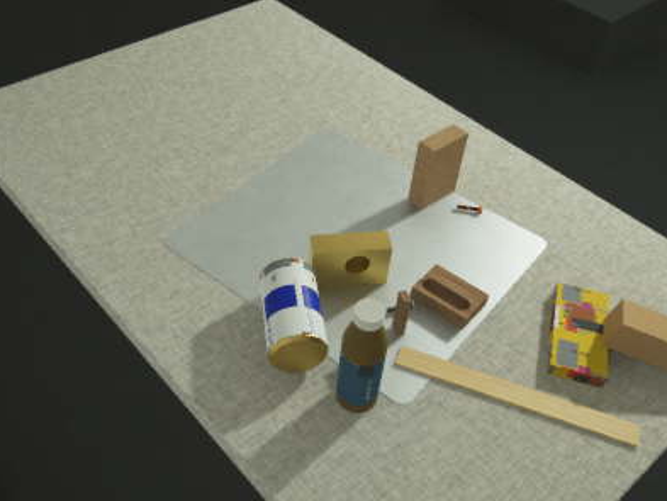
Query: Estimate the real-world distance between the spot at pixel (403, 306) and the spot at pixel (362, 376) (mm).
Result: 118 millimetres
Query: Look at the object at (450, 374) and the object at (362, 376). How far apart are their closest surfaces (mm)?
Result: 39 millimetres
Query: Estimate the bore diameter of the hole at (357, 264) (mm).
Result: 31 millimetres
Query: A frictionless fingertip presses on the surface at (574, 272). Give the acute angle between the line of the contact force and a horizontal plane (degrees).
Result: 90 deg
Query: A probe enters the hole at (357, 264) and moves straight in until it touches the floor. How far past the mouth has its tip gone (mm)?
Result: 14 millimetres
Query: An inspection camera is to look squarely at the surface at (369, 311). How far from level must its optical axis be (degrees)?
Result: 89 deg
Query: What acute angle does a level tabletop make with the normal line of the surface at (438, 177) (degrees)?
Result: 0 deg
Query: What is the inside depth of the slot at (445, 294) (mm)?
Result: 11 millimetres
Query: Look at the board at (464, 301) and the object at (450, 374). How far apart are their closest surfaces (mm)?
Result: 55 millimetres
